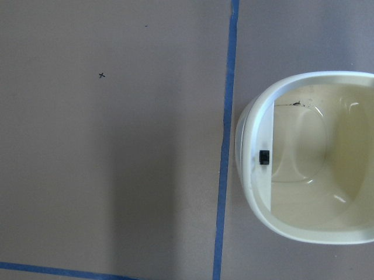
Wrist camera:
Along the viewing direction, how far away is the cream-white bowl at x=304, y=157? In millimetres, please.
~334 mm.
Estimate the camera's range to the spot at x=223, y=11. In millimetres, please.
~334 mm.
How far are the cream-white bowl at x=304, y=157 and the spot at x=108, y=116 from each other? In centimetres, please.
~25.5 cm.
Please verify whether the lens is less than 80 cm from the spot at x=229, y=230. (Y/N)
Y.
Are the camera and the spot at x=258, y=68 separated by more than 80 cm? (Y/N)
N.
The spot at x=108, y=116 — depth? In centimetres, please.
~35.6 cm.
